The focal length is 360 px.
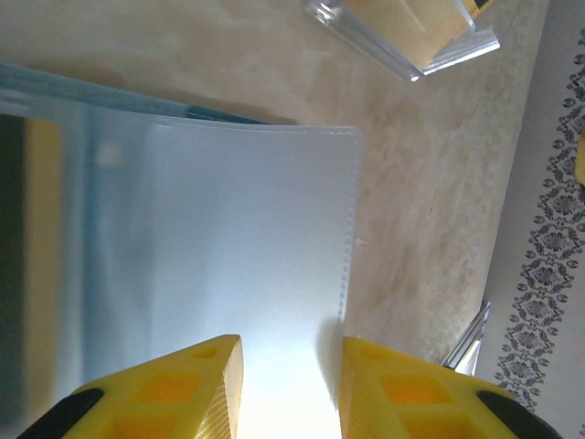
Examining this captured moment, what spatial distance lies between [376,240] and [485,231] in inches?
12.88

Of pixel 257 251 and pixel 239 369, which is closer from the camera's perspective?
pixel 239 369

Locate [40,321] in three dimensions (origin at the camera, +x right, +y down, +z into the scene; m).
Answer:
(-0.056, 0.022, 0.081)

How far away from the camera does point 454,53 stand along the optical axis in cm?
18.1

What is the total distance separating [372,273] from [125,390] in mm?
186

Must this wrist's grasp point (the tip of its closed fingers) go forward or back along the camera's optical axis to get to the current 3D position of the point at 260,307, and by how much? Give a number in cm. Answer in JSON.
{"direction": "forward", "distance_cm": 4.2}

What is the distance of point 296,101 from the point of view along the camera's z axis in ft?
0.462

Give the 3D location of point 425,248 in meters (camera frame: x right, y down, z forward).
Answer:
(0.116, 0.021, 0.299)

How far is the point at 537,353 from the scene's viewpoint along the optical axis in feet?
1.963

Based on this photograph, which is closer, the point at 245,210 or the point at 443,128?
the point at 245,210

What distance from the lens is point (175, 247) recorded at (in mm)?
105

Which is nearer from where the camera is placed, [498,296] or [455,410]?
[455,410]

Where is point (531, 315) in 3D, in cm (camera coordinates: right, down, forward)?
(41.0, 15.5, 59.4)

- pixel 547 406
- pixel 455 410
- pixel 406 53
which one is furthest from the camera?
pixel 547 406

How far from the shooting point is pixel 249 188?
0.121 m

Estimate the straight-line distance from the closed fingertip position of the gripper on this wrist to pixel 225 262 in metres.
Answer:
0.040

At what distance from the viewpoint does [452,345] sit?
46.8cm

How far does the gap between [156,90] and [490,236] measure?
1.711 ft

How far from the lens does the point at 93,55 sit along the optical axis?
8.4cm

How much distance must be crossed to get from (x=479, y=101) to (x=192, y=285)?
324 mm

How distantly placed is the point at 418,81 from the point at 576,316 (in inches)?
21.77

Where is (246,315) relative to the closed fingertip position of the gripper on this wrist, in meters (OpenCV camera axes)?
(-0.015, -0.001, 0.038)

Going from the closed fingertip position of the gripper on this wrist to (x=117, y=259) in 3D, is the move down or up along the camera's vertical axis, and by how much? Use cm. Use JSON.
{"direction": "up", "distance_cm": 2.5}

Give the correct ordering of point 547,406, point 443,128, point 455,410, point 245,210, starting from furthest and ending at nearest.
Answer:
1. point 547,406
2. point 443,128
3. point 245,210
4. point 455,410

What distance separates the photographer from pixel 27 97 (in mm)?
72

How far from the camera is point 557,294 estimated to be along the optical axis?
56.7 cm

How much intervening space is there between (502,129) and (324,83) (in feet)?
1.193
